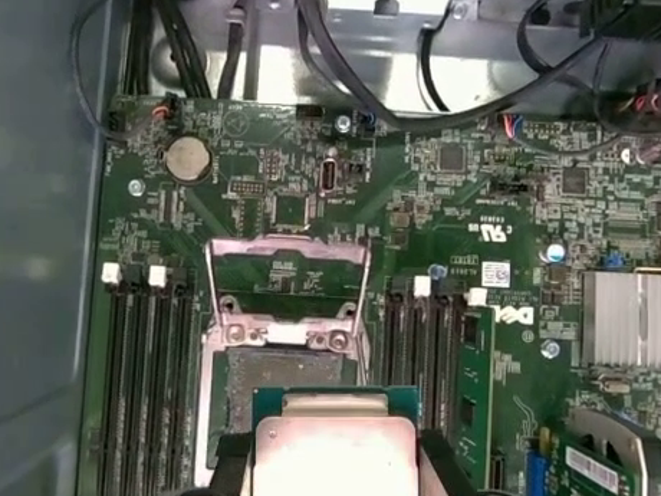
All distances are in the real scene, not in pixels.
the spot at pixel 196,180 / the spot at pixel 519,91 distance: 15 cm.
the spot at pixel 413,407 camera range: 16 cm.
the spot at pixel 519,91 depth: 26 cm.
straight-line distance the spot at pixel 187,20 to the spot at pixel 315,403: 22 cm.
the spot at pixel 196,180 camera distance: 26 cm.
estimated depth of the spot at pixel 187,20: 28 cm.
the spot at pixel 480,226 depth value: 27 cm.
